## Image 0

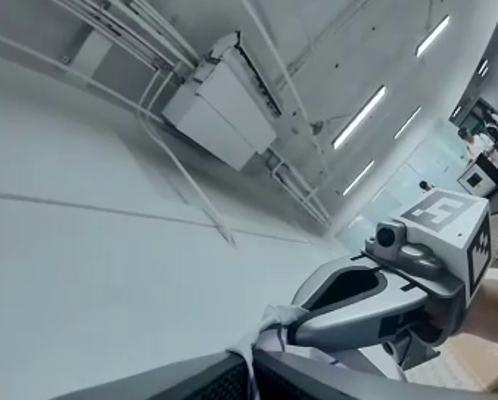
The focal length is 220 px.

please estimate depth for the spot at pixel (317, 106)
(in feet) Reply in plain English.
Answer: Its depth is about 10.4 ft.
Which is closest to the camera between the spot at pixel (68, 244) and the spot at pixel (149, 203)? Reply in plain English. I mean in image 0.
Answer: Going with the spot at pixel (68, 244).
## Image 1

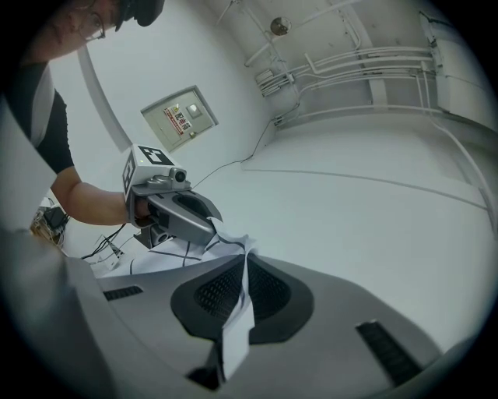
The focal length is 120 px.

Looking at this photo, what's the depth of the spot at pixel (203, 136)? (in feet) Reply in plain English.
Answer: It's 3.3 ft away.
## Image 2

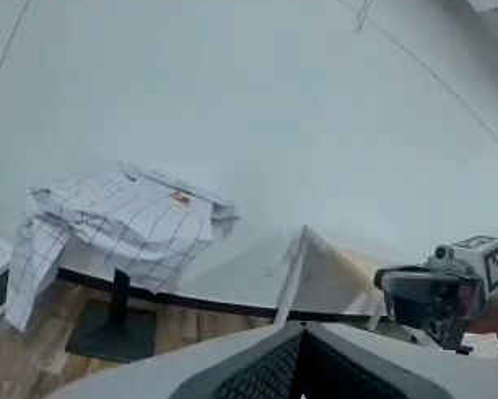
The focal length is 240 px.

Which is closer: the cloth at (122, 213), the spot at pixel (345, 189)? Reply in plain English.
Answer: The cloth at (122, 213) is the nearer one.
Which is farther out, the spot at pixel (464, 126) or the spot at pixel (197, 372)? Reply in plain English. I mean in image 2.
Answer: The spot at pixel (464, 126) is further.
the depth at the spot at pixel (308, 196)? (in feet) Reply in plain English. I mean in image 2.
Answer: Around 5.0 ft.
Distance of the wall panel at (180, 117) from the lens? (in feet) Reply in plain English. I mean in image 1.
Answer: Around 2.8 ft.
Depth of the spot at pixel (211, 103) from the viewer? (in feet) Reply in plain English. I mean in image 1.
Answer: It's roughly 3.2 ft from the lens.
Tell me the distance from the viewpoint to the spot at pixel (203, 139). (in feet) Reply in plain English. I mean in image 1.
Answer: Close to 3.3 ft.
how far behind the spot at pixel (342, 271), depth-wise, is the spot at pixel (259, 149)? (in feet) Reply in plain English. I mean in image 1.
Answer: Around 3.7 ft deeper.
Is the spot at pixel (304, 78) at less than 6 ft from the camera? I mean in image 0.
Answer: No.
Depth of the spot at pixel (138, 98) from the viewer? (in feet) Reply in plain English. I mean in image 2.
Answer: Depth: 4.0 ft.
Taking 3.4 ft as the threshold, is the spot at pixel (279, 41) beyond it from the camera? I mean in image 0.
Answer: Yes.
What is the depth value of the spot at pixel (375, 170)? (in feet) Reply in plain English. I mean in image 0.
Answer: 19.0 ft, roughly.
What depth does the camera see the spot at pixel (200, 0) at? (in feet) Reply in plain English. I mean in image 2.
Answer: Looks like 3.8 ft.
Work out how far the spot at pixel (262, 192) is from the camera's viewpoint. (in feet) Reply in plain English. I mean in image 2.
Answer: I'd estimate 4.8 ft.
